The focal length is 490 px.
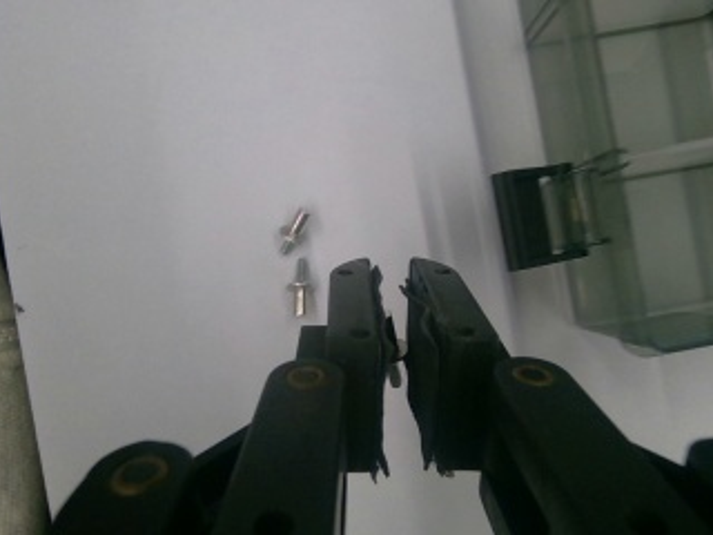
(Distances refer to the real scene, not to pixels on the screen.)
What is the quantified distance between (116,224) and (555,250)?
0.445ft

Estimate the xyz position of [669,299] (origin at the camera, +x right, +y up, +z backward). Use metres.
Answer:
(0.104, -0.011, -0.162)

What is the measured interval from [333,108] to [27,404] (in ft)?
0.608

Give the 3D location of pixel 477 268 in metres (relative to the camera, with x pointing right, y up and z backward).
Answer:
(0.040, 0.000, -0.161)

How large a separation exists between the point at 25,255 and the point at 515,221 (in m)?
0.154

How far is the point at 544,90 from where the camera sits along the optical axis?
0.500 ft

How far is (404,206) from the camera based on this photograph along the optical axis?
0.160 metres

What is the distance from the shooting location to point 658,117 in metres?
0.162

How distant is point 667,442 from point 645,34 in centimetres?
13.6

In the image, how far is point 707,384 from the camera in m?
0.164

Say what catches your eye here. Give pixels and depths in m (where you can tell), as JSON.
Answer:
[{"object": "latch", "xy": [544, 219], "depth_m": 0.133}, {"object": "screw", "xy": [391, 373]}]

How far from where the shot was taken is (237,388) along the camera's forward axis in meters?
0.158

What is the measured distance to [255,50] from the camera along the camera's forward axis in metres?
0.158

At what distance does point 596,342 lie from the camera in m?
0.162

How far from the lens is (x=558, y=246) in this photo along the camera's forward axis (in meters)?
0.134
